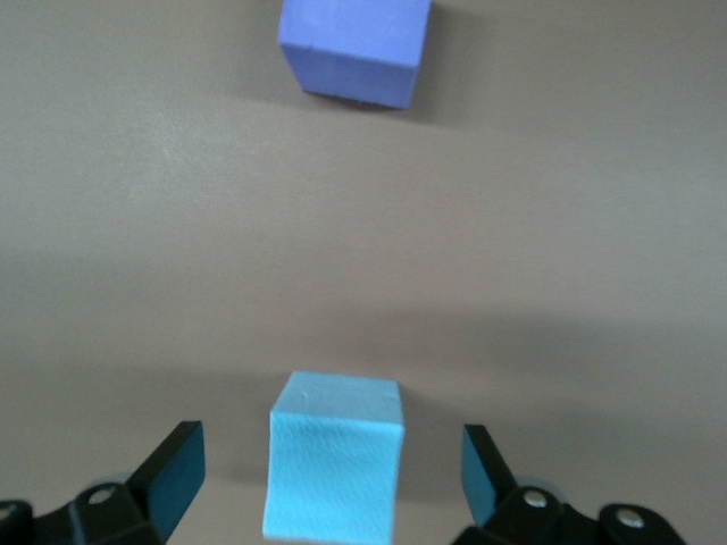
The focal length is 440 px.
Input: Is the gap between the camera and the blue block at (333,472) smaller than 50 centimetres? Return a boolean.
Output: true
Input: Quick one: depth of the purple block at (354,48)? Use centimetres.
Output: Close to 17.9 centimetres.
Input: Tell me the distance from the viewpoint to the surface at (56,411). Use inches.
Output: Its depth is about 10.0 inches.
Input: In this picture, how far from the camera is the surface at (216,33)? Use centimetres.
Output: Roughly 23.5 centimetres from the viewpoint.
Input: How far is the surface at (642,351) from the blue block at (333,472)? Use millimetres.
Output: About 187 millimetres, straight-line.
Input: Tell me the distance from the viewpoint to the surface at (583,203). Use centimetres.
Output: It's about 24.2 centimetres away.
